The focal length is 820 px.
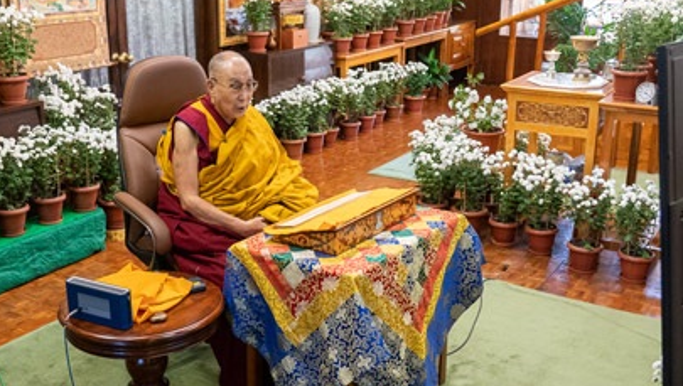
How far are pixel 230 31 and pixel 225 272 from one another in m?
4.36

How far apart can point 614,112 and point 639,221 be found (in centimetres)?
75

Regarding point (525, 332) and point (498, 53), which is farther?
point (498, 53)

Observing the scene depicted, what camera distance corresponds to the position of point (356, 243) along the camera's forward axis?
2810mm

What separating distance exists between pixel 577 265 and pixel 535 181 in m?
0.52

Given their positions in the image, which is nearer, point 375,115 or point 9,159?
point 9,159

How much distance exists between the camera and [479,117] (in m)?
5.67

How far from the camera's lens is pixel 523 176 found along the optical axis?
479 centimetres

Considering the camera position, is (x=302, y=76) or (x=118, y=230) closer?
(x=118, y=230)

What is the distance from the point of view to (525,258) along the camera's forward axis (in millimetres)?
4770

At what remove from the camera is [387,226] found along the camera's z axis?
117 inches

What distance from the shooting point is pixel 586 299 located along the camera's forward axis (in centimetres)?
425

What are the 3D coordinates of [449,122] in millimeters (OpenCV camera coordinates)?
(722, -478, 5535)

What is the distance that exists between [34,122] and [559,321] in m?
3.19

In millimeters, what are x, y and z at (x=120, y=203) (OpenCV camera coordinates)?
(-914, 42, 3343)

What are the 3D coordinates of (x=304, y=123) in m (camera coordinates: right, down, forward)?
(-0.30, -0.56, 6.57)

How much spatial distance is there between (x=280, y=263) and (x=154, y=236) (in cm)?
69

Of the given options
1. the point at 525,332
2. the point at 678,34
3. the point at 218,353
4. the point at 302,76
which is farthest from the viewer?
the point at 302,76

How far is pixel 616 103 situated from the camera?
15.6 feet

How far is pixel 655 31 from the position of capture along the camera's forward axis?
4.59m

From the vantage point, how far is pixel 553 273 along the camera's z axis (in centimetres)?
456

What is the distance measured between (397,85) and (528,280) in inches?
156

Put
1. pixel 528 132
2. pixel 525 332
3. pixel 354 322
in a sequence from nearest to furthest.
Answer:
1. pixel 354 322
2. pixel 525 332
3. pixel 528 132
